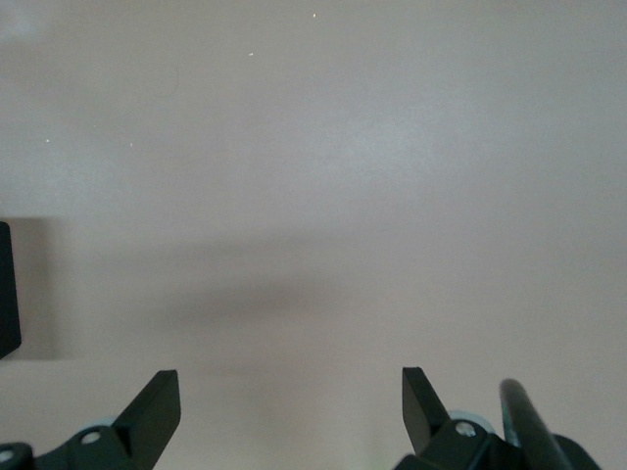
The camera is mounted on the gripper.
Tell me the distance from the camera to the surface at (x=410, y=287). Use cm.

~63.0 cm

How far is the surface at (x=174, y=266) to the surface at (x=197, y=352)? Use cm.

~15.5 cm

Give me the depth of the surface at (x=197, y=352). Use cm.

~65.4 cm

Has the surface at (x=229, y=373) got more than 100 cm of space between it and the camera?

no

